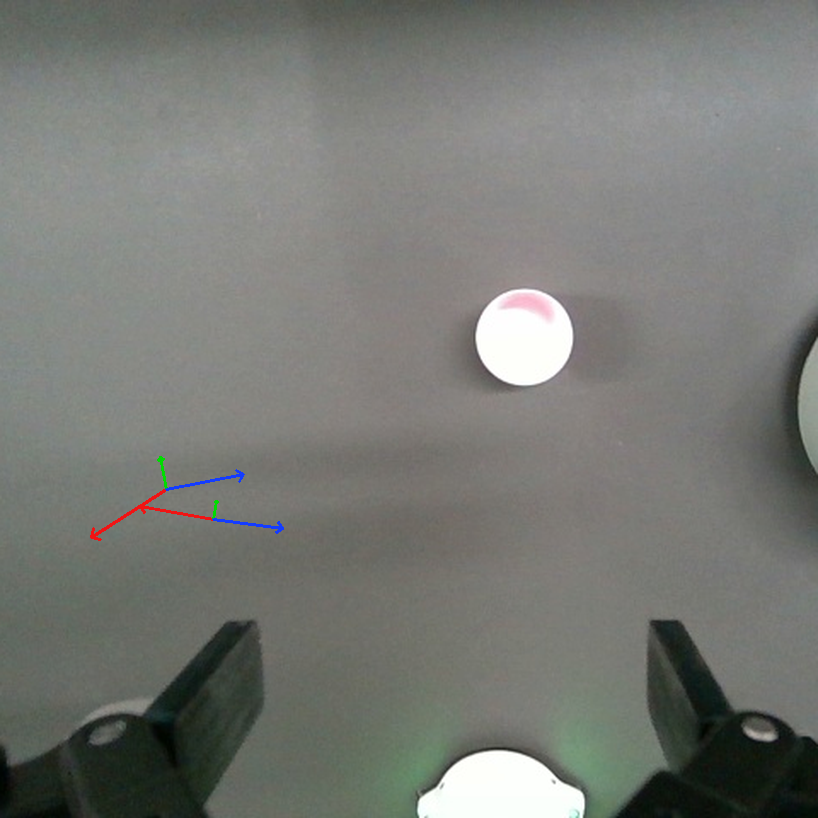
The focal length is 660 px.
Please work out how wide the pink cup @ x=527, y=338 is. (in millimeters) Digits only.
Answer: 80
